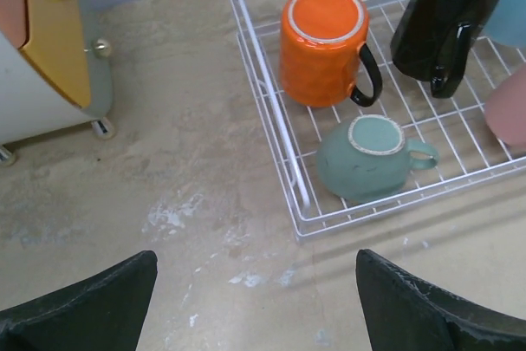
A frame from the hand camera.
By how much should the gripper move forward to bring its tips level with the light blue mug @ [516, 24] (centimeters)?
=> 30.7cm ahead.
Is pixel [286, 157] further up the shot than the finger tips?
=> Yep.
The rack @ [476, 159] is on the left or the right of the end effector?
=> The answer is right.
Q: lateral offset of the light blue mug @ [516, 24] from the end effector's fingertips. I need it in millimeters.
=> That's 278mm right.
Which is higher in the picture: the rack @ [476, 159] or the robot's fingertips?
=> In the picture, the rack @ [476, 159] appears higher than the robot's fingertips.
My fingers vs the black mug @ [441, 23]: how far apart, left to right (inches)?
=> Maybe 6.7in right.
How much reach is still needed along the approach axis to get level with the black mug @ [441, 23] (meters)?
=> Around 0.256m to go.
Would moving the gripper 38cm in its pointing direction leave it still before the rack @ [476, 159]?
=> Nope.
